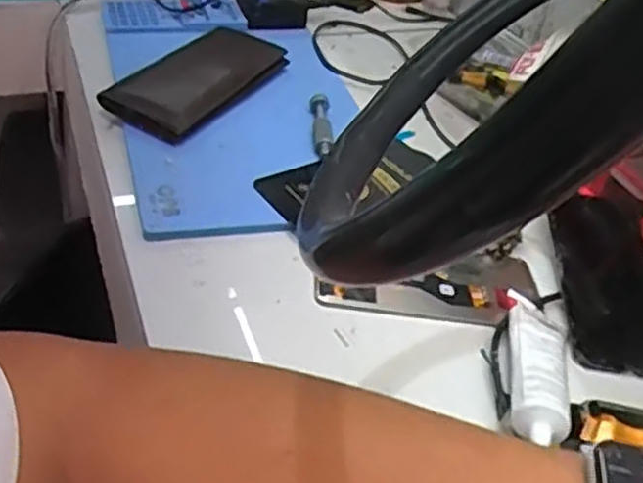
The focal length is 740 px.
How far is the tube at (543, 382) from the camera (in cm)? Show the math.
Opposite edges: (537, 309), (541, 445)
Physical size ≈ 8.1 cm
Apparent size = √((541 - 537)² + (445 - 309)²) = 136 px
Distance = focal length × physical size / apparent size = 740 × 8.1 / 136 = 44.1 cm
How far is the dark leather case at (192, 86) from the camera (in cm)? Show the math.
Opposite edges: (126, 122), (272, 43)
Physical size ≈ 15.1 cm
Apparent size = √((272 - 126)² + (122 - 43)²) = 166 px
Distance = focal length × physical size / apparent size = 740 × 15.1 / 166 = 67.3 cm
